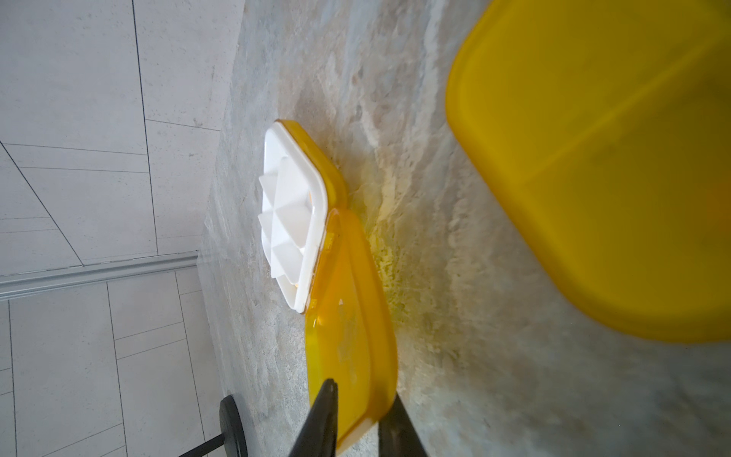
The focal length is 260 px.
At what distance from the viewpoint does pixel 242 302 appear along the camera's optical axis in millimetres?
340

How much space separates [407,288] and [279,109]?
0.522 feet

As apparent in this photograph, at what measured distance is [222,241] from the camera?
390 mm

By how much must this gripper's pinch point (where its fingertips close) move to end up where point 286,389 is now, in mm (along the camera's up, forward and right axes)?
(-82, 152, -65)

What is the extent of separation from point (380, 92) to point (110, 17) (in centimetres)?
22.7

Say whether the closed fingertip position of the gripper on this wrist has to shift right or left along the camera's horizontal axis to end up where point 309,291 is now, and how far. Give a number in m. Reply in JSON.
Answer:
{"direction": "left", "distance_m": 0.026}

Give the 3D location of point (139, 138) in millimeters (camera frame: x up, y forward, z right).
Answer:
(107, 284, -238)

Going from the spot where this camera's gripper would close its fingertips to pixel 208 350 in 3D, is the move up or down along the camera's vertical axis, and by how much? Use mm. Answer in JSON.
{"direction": "down", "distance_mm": 197}

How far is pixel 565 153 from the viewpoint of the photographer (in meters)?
0.054

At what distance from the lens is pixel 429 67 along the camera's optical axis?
0.093 meters

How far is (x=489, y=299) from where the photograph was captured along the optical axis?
0.277 ft

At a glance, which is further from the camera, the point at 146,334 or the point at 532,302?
the point at 146,334

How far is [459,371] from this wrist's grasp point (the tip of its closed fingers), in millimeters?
40

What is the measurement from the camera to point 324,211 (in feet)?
0.399

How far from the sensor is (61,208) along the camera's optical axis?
35.0cm

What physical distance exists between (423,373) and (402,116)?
0.332 ft

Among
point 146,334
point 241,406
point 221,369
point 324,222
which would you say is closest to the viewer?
point 324,222

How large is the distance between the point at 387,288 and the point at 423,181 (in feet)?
0.162

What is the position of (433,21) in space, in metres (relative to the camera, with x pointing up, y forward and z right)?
(0.072, 0.090, 0.028)

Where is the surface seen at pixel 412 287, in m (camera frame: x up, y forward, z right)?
(-0.018, 0.110, 0.025)

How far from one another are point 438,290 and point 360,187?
2.37 inches

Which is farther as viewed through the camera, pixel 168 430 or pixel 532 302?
pixel 168 430

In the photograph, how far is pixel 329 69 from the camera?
0.139m

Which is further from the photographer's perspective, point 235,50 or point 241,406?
point 241,406

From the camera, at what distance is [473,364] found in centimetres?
9.2

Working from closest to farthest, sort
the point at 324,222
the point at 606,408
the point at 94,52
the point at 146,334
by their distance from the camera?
the point at 606,408 < the point at 324,222 < the point at 94,52 < the point at 146,334

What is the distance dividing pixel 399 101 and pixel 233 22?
0.208m
